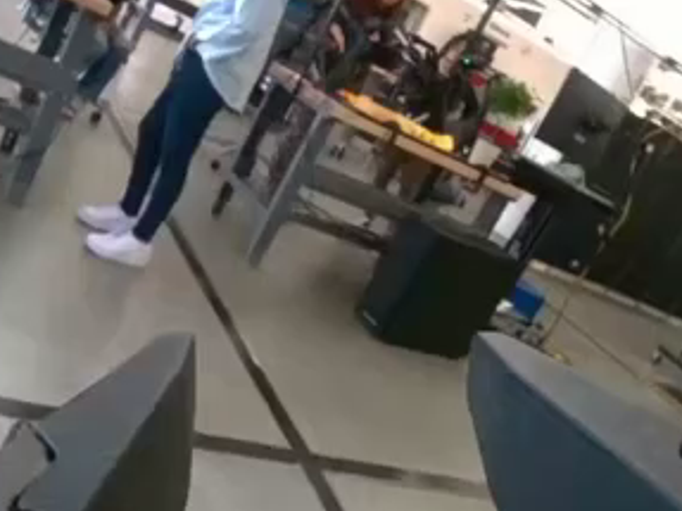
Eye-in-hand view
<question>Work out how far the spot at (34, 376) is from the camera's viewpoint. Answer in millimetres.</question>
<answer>1957</answer>
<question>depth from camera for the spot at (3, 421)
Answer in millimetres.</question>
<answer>1748</answer>
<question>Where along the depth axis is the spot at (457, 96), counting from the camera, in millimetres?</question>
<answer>4011</answer>
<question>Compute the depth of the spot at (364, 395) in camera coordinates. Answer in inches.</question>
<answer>113.4</answer>
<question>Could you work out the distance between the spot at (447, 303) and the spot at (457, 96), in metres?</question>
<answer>1.118</answer>
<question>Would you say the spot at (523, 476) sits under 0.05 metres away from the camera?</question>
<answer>No.</answer>
